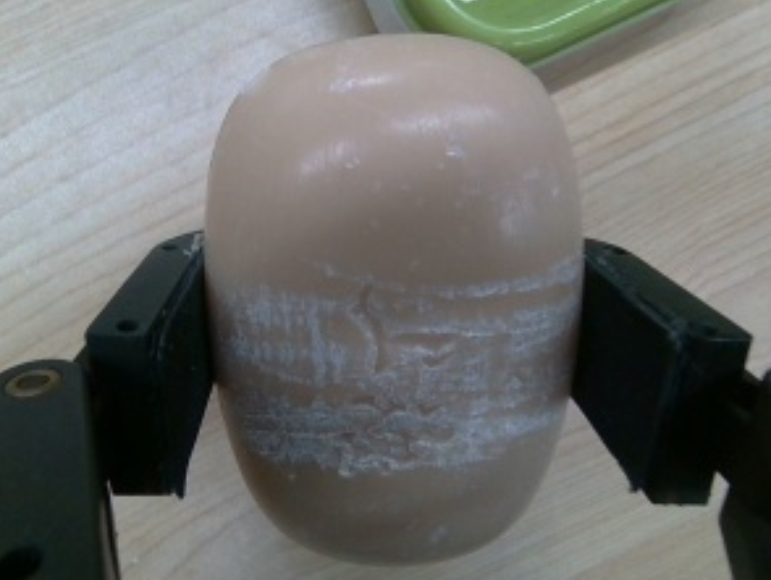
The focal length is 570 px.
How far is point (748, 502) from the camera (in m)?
0.07
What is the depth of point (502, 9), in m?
0.10
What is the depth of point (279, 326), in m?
0.07
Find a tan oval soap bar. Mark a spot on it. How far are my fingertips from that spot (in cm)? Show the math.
Where the fingertips would meet: at (378, 275), depth: about 11.2 cm
Tan oval soap bar: at (394, 237), depth: about 6.7 cm
Forward = object depth - fingertip depth = 6.7 - 11.2 = -4.5 cm
Right of the fingertips: about -0.2 cm
Down from the fingertips: about -0.5 cm
Total distance = sqrt(forward^2 + right^2 + down^2) = sqrt((-4.5)^2 + (-0.2)^2 + (-0.5)^2) = 4.5 cm
